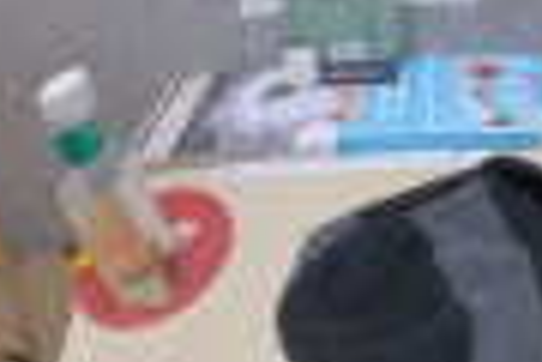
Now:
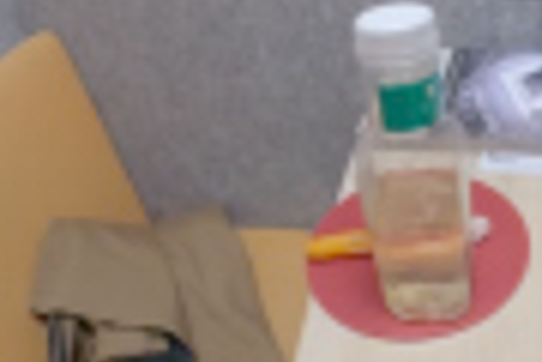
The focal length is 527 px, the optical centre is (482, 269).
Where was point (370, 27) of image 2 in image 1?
[50, 92]
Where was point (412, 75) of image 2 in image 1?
[77, 120]
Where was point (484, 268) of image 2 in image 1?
[191, 264]
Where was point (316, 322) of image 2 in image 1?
[77, 323]
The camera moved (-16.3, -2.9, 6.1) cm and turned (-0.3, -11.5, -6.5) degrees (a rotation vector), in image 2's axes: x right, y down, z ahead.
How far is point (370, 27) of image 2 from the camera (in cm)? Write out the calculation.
Match in image 1: (50, 92)
Lens distortion: too large to triangulate
Depth by eye ~ 22.2 cm
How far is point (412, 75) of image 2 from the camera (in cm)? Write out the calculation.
Match in image 1: (77, 120)
Lens distortion: too large to triangulate
Depth by eye ~ 23.3 cm
